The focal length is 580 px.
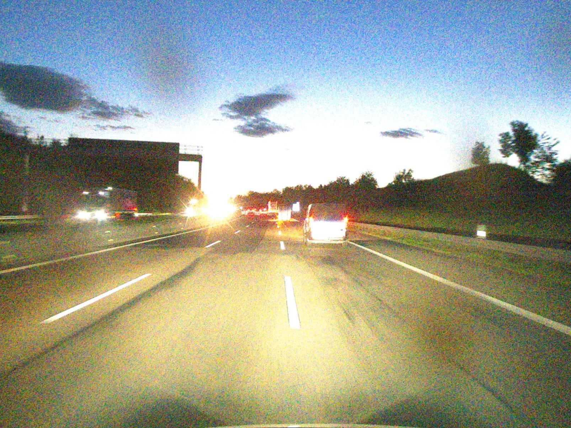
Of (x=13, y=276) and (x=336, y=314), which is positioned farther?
(x=13, y=276)

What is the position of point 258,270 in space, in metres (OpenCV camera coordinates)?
(-0.74, 1.47, 15.84)

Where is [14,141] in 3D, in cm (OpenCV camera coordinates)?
(-3414, -875, 7286)

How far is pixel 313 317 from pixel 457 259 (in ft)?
43.3

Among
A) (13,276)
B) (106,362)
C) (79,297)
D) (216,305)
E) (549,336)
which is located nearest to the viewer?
(106,362)

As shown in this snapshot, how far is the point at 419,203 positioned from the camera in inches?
2185

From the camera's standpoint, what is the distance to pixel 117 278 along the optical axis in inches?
532

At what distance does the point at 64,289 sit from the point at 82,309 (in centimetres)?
235

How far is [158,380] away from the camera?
5.40m

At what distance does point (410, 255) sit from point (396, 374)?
54.7 ft

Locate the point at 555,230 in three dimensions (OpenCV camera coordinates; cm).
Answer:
(1117, 66, 2370)

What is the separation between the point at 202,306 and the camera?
960 centimetres

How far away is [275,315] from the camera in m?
8.79

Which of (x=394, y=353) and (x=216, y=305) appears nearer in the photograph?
(x=394, y=353)

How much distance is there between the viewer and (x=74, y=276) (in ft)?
44.6

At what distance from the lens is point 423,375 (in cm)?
570

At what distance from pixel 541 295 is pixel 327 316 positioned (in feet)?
17.2

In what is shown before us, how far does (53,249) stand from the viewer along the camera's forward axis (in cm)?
2092

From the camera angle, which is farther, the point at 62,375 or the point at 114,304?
the point at 114,304

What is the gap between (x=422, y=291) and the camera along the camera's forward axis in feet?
38.6

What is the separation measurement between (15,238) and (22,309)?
33.4ft

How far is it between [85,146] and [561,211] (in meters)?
56.1

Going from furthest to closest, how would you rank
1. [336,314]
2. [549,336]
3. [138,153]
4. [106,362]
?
[138,153] > [336,314] > [549,336] > [106,362]
